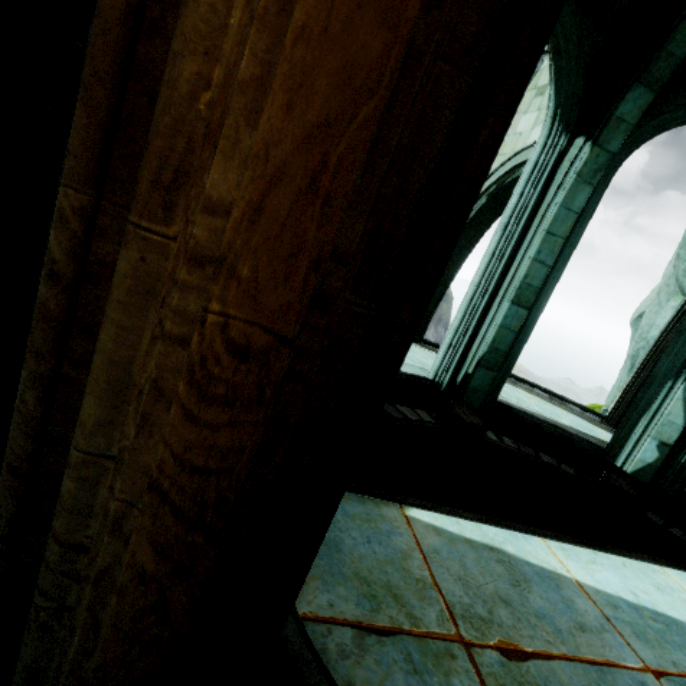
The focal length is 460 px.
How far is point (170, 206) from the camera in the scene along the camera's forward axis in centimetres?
105

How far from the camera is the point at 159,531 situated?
1.03 metres

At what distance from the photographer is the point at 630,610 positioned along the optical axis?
3990 mm

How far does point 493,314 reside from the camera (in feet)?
26.3

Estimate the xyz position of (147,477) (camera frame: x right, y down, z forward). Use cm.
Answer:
(-46, 32, 107)

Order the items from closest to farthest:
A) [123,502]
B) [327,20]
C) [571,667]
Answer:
[327,20] → [123,502] → [571,667]

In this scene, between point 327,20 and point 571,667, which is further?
point 571,667

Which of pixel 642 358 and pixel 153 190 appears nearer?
pixel 153 190

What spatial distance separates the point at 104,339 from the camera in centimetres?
113

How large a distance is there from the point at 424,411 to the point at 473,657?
590cm

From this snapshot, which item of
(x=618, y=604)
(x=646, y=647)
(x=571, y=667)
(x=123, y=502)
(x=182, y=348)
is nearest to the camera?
(x=182, y=348)

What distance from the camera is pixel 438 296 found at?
1139cm

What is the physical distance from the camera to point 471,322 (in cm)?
825

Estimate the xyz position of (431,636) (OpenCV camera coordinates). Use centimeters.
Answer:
(55, 184, 283)

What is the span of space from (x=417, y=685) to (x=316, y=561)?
930mm

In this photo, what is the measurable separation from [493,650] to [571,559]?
1.96 m

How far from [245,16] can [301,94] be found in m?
0.21

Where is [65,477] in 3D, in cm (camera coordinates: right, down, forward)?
(-75, 37, 123)

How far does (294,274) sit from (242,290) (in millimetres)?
106

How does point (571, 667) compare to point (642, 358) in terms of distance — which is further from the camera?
point (642, 358)

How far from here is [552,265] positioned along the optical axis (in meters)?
7.93

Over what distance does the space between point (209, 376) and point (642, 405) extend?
360 inches

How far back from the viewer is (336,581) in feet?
9.72
